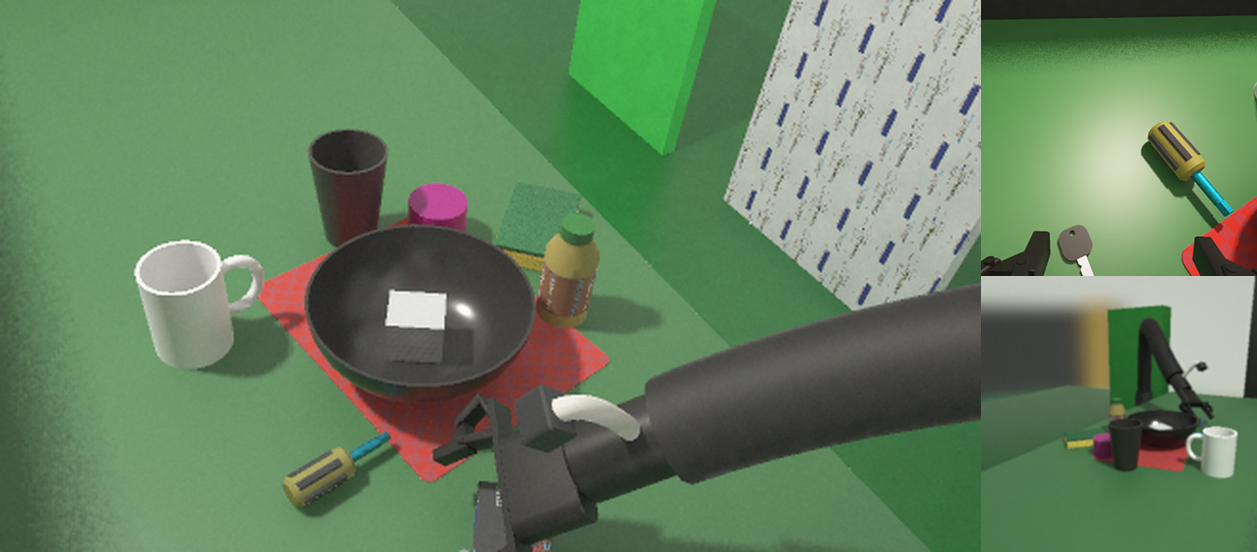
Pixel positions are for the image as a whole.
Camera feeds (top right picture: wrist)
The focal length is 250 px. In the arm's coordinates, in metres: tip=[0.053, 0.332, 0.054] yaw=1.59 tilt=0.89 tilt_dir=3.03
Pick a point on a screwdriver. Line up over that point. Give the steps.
Screwdriver: pixel (1184, 160)
Going straight down, the gripper lands at: (1108, 259)
Gap right in the image ~ 0.056 m
Gap up in the image ~ 0.072 m
Image right, in the arm's axes = (cos(yaw), sin(yaw)) = (cos(1.59), sin(1.59)) = (-0.019, 1.000)
Image up, in the arm's axes = (-sin(yaw), cos(yaw)) = (-1.000, -0.019)
Move = gap right * image right + gap up * image up = 0.056 * (-0.019, 1.000) + 0.072 * (-1.000, -0.019) = (-0.073, 0.055) m
Goal = tip + move = (0.053, 0.332) + (-0.073, 0.055) = (-0.020, 0.387) m
Distance to move = sqrt((-0.073)**2 + 0.055**2) = 0.091 m
Lined up already (within 0.02 m)? 0.091 >= 0.02, so no
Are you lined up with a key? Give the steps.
Key: pixel (1077, 247)
Going straight down, the gripper lands at: (1108, 259)
Gap right in the image ~ -0.022 m
Gap up in the image ~ 0.005 m
Image right, in the arm's axes = (cos(yaw), sin(yaw)) = (cos(1.59), sin(1.59)) = (-0.019, 1.000)
Image up, in the arm's axes = (-sin(yaw), cos(yaw)) = (-1.000, -0.019)
Move = gap right * image right + gap up * image up = -0.022 * (-0.019, 1.000) + 0.005 * (-1.000, -0.019) = (-0.005, -0.022) m
Goal = tip + move = (0.053, 0.332) + (-0.005, -0.022) = (0.048, 0.310) m
Distance to move = sqrt((-0.005)**2 + (-0.022)**2) = 0.023 m
Lined up (within 0.02 m)? 0.023 >= 0.02, so no
